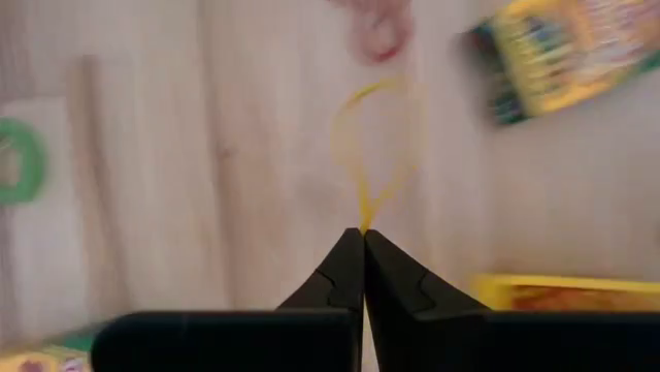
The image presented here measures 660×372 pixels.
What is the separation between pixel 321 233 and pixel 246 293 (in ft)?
0.21

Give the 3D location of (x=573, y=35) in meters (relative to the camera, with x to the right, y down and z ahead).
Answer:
(0.145, -0.092, 0.199)

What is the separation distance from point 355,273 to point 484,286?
0.595 ft

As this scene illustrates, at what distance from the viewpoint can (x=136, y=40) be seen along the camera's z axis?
8.65 inches

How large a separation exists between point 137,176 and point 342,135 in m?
0.14

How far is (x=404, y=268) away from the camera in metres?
0.08

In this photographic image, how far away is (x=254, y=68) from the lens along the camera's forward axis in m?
0.22

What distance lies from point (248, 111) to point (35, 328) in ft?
0.66

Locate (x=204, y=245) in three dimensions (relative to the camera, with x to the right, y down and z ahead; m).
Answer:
(-0.086, 0.038, 0.222)

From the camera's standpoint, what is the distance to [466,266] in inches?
8.94

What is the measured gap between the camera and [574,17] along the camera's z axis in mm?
199

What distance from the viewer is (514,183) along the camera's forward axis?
227 millimetres

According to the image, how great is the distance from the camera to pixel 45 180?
0.22m

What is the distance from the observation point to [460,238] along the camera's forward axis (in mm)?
227
